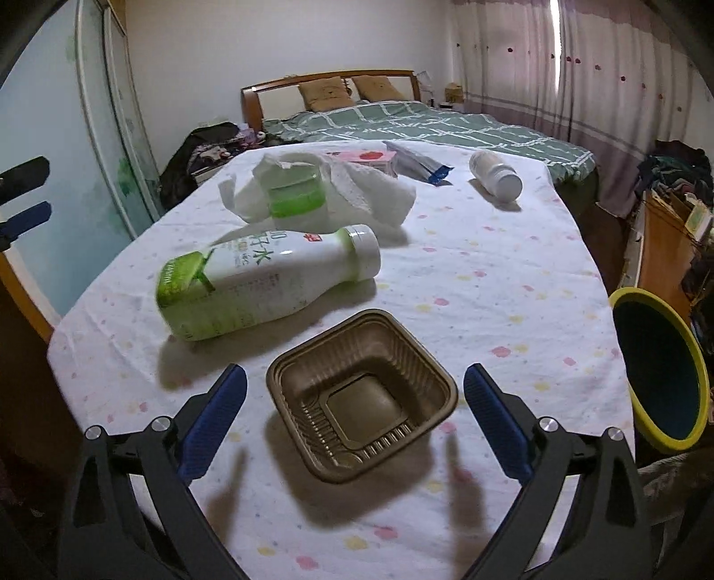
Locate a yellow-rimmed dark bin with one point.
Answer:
(661, 370)

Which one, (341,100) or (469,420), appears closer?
(469,420)

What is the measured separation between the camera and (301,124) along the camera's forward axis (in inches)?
69.15

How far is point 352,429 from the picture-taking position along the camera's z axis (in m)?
0.12

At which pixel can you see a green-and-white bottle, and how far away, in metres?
(263, 286), 0.155 metres

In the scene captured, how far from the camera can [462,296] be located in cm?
18.2

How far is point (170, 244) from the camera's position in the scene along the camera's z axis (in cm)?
29.5

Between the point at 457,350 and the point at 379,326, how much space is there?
5.2 cm

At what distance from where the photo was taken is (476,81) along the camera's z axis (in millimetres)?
2248

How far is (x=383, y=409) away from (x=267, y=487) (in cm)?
7.2

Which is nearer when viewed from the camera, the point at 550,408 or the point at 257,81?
the point at 550,408

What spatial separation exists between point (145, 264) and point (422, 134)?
148.6 centimetres

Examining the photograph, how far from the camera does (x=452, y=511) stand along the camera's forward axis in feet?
0.28

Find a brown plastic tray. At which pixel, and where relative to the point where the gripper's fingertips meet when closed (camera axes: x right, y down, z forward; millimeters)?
(362, 397), offset (3, 19, 6)

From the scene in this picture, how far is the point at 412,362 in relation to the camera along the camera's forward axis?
0.12 m

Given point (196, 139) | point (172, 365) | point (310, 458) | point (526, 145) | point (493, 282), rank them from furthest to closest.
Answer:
point (196, 139) > point (526, 145) > point (493, 282) > point (172, 365) > point (310, 458)

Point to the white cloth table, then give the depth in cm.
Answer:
(491, 277), 19.3 cm

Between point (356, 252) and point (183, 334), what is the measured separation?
126 millimetres

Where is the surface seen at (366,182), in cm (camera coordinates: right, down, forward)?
(1.0, -9.3, 22.1)

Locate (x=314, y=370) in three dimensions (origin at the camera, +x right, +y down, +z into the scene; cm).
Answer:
(-2.1, 4.0, 13.5)

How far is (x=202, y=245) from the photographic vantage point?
27.6 cm
